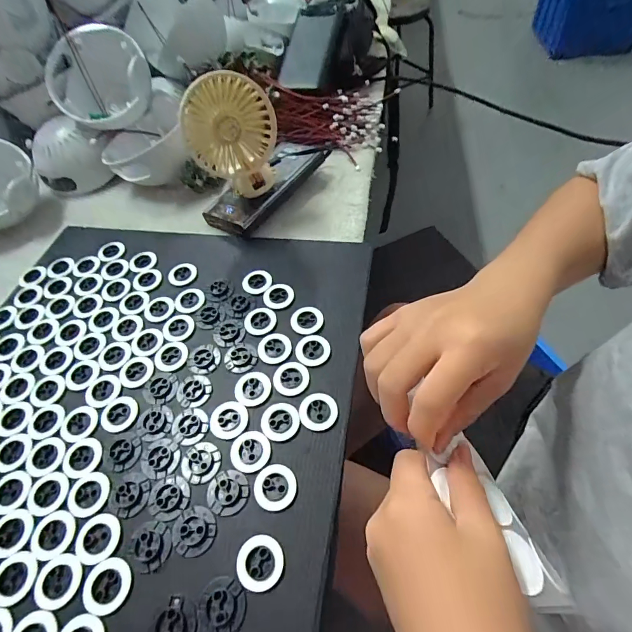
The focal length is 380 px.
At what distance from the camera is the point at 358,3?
0.61 m

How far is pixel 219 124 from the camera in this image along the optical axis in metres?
0.35

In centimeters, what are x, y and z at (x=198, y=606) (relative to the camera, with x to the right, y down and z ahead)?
(-6.7, 16.7, 21.7)

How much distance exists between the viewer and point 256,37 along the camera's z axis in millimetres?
599

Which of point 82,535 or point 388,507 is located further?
point 82,535

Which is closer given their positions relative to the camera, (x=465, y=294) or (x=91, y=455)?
(x=465, y=294)

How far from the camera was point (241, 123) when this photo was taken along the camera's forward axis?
0.35 metres

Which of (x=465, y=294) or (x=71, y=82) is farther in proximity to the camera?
(x=71, y=82)

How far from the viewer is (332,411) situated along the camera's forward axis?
0.921 feet

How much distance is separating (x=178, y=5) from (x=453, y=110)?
0.80 metres

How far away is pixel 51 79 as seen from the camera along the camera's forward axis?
1.400 feet

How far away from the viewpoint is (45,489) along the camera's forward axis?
0.870 feet

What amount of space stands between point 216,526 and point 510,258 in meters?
0.27

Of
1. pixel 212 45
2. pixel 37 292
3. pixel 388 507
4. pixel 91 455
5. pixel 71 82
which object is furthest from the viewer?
pixel 212 45

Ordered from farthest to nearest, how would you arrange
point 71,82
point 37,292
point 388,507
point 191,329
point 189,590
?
point 71,82 > point 37,292 > point 191,329 > point 189,590 > point 388,507

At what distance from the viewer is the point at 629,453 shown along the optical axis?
0.705 feet

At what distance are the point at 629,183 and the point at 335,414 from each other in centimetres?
28.7

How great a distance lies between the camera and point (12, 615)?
22.5cm

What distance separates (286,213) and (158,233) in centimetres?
14.3

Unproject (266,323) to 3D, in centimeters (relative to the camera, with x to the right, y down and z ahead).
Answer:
(-4.3, 0.6, 33.4)

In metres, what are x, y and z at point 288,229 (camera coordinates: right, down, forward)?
(-0.030, -0.093, 0.407)

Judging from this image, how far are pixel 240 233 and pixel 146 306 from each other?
0.400ft

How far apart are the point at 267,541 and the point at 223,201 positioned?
344 millimetres
